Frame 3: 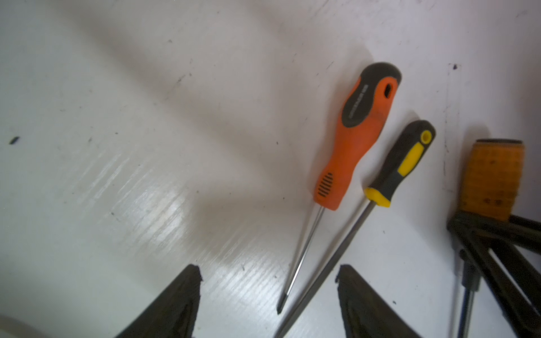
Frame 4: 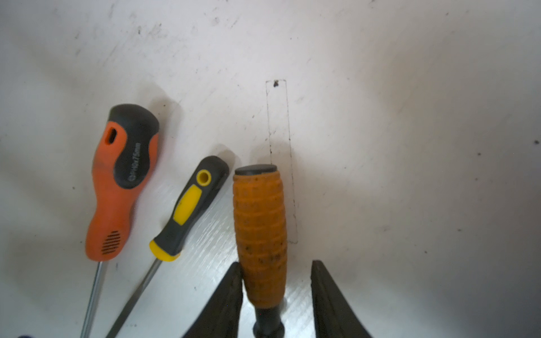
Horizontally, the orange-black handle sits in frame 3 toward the right.
